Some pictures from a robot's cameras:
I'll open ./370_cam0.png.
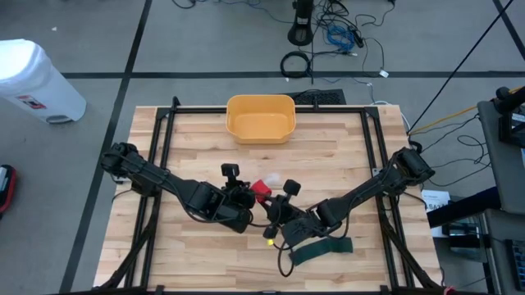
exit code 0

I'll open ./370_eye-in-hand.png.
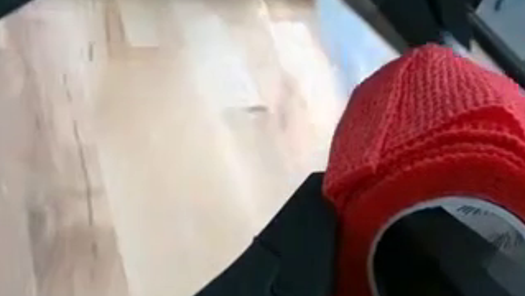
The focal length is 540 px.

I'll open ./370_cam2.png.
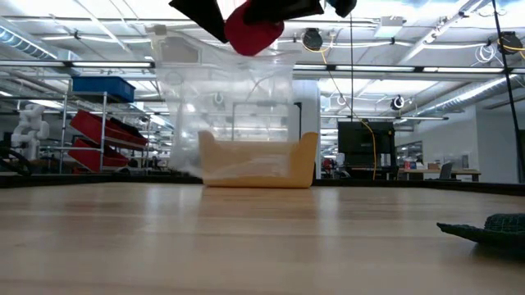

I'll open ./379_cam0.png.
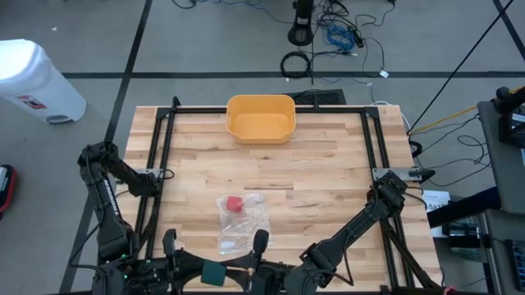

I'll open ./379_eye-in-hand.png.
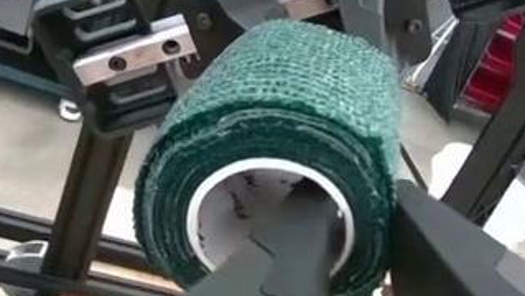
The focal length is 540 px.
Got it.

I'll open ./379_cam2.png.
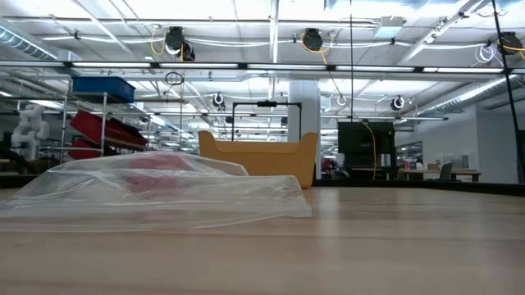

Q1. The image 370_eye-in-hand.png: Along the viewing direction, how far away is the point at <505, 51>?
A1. 58.1 cm

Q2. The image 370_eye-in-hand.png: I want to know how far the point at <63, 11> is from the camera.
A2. 43.8 cm

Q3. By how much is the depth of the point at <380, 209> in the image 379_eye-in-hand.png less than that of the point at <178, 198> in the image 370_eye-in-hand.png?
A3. 25.5 cm

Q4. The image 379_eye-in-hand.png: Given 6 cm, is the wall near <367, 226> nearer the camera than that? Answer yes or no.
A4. no

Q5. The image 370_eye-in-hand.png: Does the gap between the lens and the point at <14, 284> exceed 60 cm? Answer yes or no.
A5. no

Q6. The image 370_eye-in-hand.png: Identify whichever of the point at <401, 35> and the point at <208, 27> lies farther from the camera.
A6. the point at <208, 27>

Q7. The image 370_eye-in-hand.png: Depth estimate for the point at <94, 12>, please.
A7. 44.8 cm

